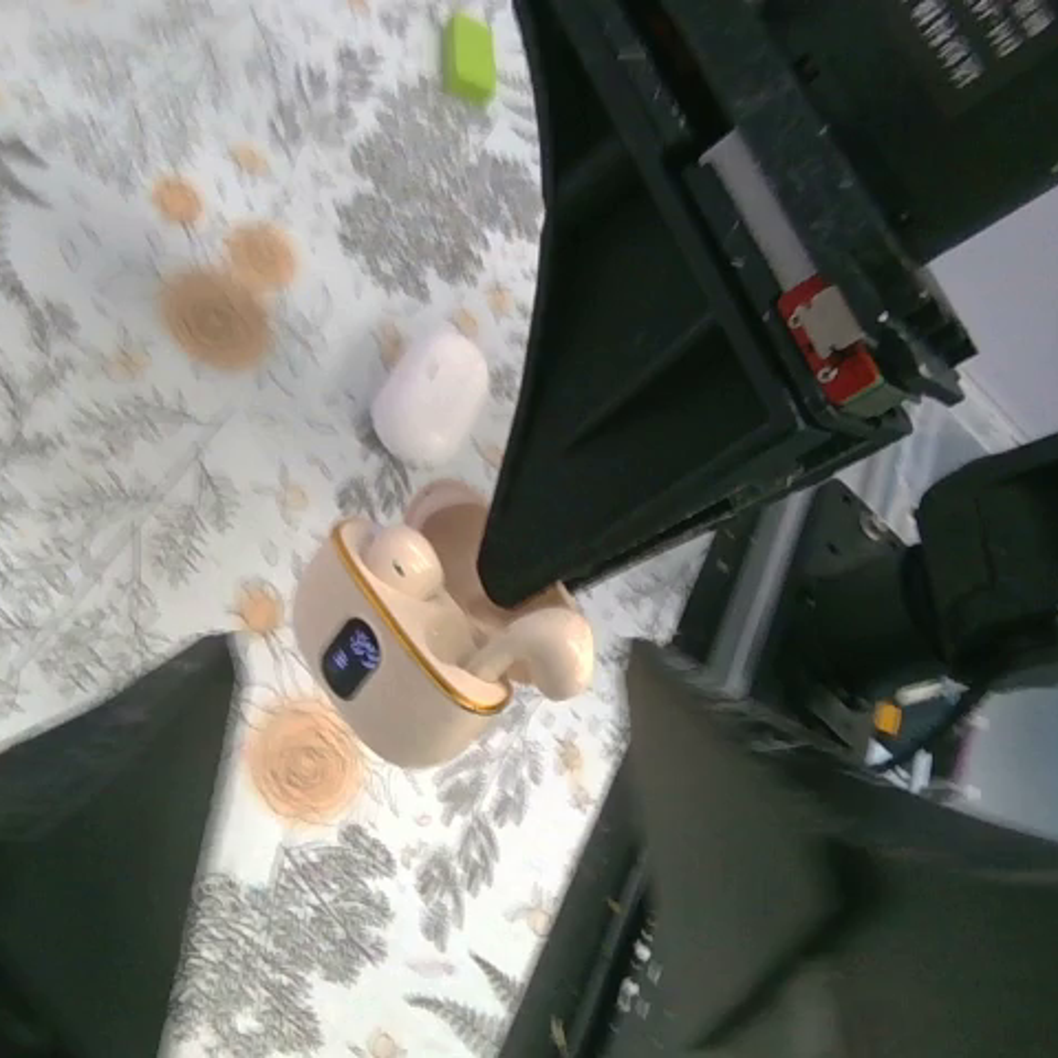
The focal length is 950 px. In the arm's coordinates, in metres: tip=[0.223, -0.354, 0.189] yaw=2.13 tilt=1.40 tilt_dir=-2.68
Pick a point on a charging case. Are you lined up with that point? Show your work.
Charging case: pixel (384, 644)
Spot straight below the gripper: (144, 847)
Offset right in the image ≈ 0.010 m
Offset up in the image ≈ 0.017 m
Image right, in the arm's axes = (cos(yaw), sin(yaw)) = (cos(2.13), sin(2.13)) = (-0.531, 0.848)
Image up, in the arm's axes = (-sin(yaw), cos(yaw)) = (-0.848, -0.531)
Move = offset right × image right + offset up × image up = 0.010 × (-0.531, 0.848) + 0.017 × (-0.848, -0.531) = (-0.020, -0.001) m
Target = tip + move = (0.223, -0.354) + (-0.020, -0.001) = (0.203, -0.355) m
Distance to move = √((-0.020)² + (-0.001)²) = 0.02002 m
Lined up (within 0.02 m)? 0.02002 ≥ 0.02, so no
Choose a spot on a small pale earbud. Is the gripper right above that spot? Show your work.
Small pale earbud: pixel (547, 640)
Spot straight below the gripper: (144, 847)
Offset right in the image ≈ 0.035 m
Offset up in the image ≈ 0.017 m
Image right, in the arm's axes = (cos(yaw), sin(yaw)) = (cos(2.13), sin(2.13)) = (-0.531, 0.848)
Image up, in the arm's axes = (-sin(yaw), cos(yaw)) = (-0.848, -0.531)
Move = offset right × image right + offset up × image up = 0.035 × (-0.531, 0.848) + 0.017 × (-0.848, -0.531) = (-0.033, 0.021) m
Target = tip + move = (0.223, -0.354) + (-0.033, 0.021) = (0.190, -0.333) m
Distance to move = √((-0.033)² + 0.021²) = 0.039 m
Lined up (within 0.02 m)? 0.039 ≥ 0.02, so no
